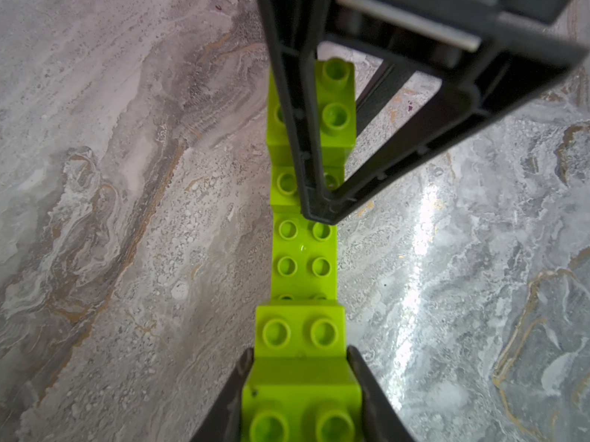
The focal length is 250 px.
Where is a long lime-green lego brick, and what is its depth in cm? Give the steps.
Position in the image: (300, 395)
Endpoints: (242, 400), (361, 400)
Apparent size = 361 - 242 = 119 px
Physical size: about 3.2 cm
Distance from the camera = focal length * physical size / apparent size = 250 * 3.2 / 119 = 6.7 cm
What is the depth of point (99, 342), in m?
0.148
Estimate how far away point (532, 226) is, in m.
0.168
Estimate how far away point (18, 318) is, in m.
0.148
